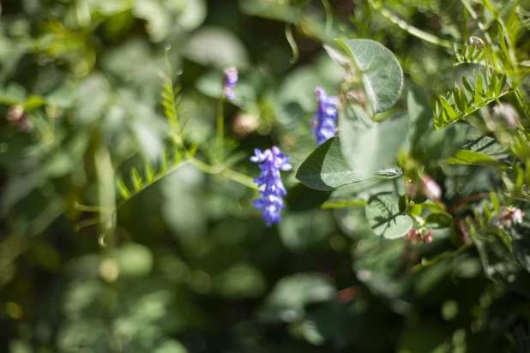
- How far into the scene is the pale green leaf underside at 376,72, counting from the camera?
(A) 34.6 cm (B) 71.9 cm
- (A)
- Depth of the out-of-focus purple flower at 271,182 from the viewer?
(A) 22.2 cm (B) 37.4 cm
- (B)
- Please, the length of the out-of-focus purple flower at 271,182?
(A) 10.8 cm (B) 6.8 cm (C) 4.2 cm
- (C)
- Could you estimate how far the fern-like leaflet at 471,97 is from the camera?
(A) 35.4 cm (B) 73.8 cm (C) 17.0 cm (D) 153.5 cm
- (A)
